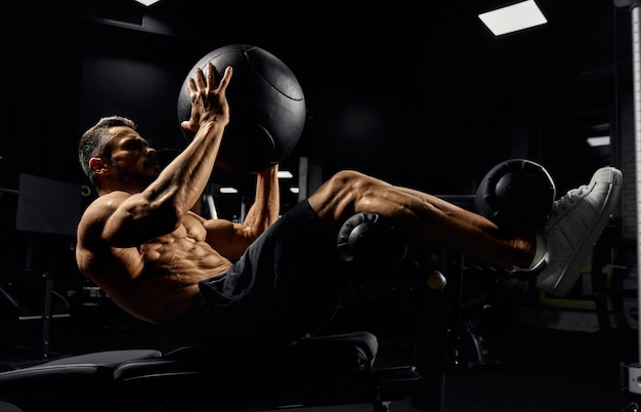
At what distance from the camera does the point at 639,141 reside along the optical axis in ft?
5.62

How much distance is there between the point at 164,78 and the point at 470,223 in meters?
5.20

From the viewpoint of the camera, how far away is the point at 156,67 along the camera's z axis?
231 inches

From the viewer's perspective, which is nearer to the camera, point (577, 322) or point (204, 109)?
point (204, 109)

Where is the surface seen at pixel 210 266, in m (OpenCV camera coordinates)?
(-0.35, 0.19, 1.73)

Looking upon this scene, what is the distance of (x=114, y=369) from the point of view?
1264 millimetres

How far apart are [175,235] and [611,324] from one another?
6223 mm

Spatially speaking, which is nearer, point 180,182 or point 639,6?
point 180,182

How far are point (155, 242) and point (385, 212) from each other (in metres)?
0.76

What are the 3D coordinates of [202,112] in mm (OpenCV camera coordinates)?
(-336, -266, 1551)

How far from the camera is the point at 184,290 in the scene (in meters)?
1.55

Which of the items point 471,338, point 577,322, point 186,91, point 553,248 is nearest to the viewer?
point 553,248

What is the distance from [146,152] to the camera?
6.09 ft

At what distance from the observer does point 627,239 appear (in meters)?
6.58

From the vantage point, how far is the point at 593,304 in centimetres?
672

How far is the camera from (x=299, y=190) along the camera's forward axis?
261 inches

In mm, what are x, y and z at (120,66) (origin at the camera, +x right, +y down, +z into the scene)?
(-2087, -1457, 5688)

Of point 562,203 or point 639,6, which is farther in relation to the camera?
point 639,6

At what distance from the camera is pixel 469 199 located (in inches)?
58.0

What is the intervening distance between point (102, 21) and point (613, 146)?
612cm

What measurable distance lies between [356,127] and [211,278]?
5346mm

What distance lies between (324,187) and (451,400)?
2.02 metres

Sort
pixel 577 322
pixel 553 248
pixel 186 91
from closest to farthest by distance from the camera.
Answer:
pixel 553 248 < pixel 186 91 < pixel 577 322
